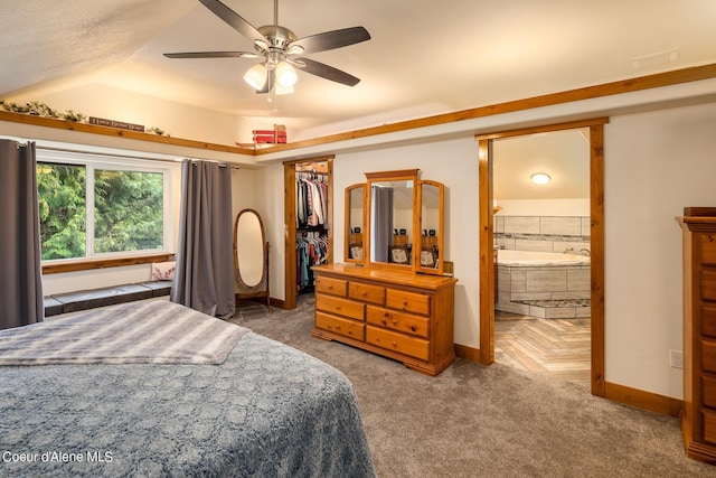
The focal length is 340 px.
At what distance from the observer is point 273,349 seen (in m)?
1.59

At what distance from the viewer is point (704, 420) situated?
5.91 ft

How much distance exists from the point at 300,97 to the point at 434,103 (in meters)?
1.54

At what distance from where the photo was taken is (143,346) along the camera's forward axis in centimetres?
156

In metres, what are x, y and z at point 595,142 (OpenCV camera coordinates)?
(1.70, -0.69, 2.46)

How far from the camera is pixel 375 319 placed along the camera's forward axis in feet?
10.4

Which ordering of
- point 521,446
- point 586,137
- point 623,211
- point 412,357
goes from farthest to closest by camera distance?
point 586,137
point 412,357
point 623,211
point 521,446

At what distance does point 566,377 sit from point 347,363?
1791 millimetres

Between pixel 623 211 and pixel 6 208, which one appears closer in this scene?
pixel 623 211

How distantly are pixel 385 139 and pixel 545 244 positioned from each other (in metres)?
3.48

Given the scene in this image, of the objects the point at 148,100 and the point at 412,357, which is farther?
the point at 148,100

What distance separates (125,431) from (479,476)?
1.60 metres

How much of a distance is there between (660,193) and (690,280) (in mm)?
708

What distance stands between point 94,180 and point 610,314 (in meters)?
5.24

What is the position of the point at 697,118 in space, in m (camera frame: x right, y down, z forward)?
(2.15, -0.76, 2.17)

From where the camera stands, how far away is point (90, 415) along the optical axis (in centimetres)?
105

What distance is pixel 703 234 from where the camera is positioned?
5.84 ft

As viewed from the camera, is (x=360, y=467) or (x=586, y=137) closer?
(x=360, y=467)

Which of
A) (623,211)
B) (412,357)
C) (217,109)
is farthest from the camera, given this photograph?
(217,109)

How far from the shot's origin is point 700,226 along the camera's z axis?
1.77m

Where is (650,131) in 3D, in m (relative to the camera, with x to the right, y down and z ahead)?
(1.95, -0.72, 2.29)

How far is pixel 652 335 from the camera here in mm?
2316

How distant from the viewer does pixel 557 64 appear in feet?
9.68
